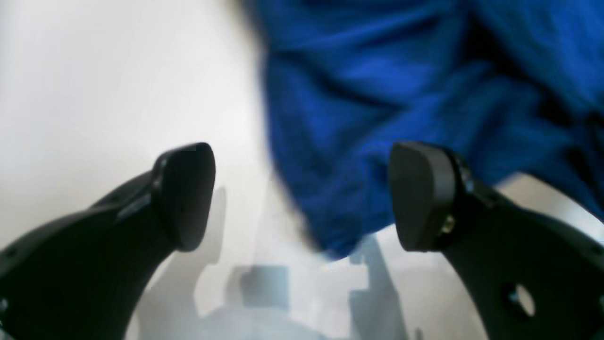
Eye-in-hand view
- how far away is the t-shirt seen at (359, 118) from the camera in this shot
(Unit: mm)
- 159 mm
- The point at (551, 195) or the point at (464, 321), farther from camera?
- the point at (551, 195)
- Camera distance of the point at (46, 186) in mm?
- 145 mm
- depth of the point at (46, 105)
(Unit: mm)
- 150 mm
- What depth does the camera see the point at (305, 151) at in mm?
- 152 mm
- What's the distance from my viewpoint to the point at (123, 63) in mm?
- 152 mm
- I'd like the distance from the camera to the point at (115, 76). (Unit: mm)
- 151 mm
